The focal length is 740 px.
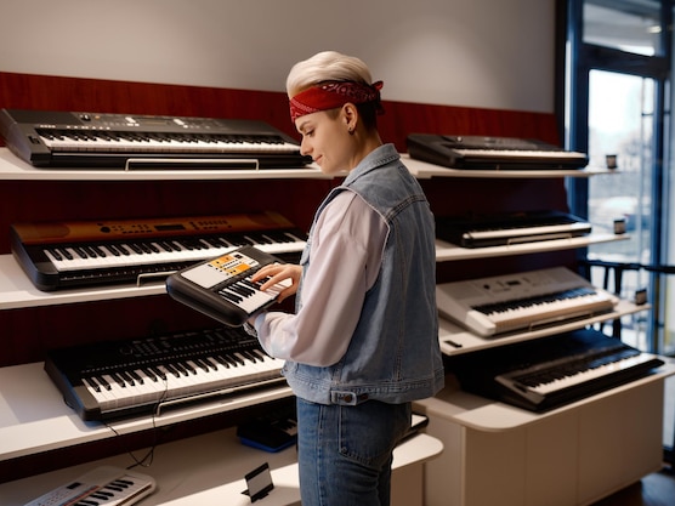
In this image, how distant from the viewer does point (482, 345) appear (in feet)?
9.09

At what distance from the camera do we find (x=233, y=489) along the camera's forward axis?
212 cm

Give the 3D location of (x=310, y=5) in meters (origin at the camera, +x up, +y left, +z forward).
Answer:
(0.95, 0.10, 2.84)

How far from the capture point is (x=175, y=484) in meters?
2.16

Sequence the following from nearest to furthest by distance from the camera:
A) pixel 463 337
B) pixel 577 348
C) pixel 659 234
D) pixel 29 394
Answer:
pixel 29 394, pixel 463 337, pixel 577 348, pixel 659 234

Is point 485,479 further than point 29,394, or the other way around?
point 485,479

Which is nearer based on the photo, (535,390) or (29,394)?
(29,394)

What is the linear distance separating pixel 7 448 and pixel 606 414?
2.55 m

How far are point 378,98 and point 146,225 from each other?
95 centimetres

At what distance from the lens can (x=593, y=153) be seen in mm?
4042

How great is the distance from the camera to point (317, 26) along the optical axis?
2.87 m

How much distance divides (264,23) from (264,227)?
31.5 inches

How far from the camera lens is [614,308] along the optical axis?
3.48 m

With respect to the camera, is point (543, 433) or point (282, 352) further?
point (543, 433)

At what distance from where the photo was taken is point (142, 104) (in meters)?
2.40

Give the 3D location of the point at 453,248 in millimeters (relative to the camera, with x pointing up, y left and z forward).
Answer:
(19, -458, 2924)

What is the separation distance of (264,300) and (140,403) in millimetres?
488

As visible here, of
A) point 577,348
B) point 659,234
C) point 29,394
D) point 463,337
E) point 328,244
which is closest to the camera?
point 328,244

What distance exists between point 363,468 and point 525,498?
5.52 feet

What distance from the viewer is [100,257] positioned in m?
1.99

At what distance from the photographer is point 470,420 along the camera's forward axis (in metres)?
2.71

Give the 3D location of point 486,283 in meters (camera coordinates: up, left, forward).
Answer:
(-0.13, -0.65, 3.22)

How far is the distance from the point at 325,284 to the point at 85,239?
94cm
